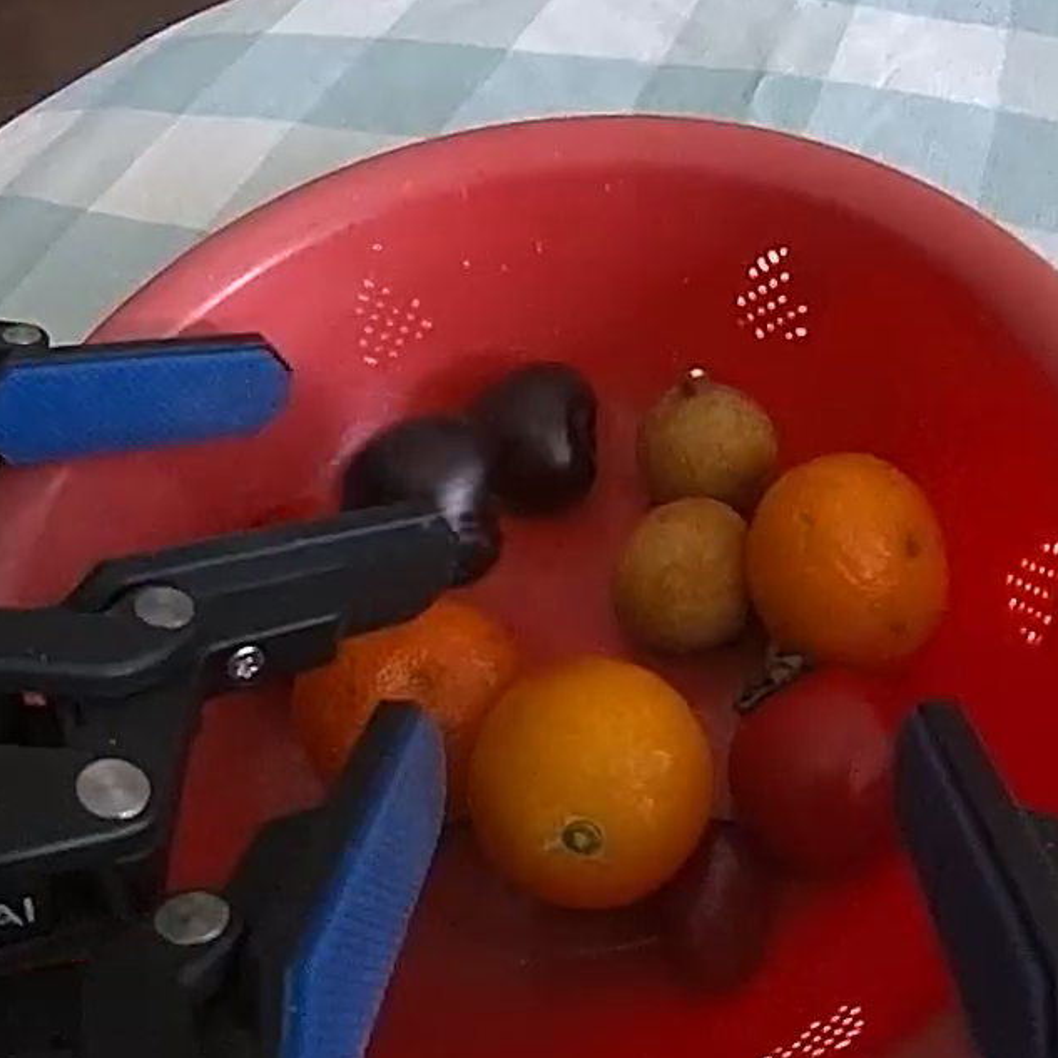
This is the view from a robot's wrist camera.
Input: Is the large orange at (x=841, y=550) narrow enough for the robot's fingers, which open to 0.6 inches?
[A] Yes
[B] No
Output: [B] No
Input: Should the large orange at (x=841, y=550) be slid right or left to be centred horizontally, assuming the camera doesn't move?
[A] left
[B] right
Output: [A] left
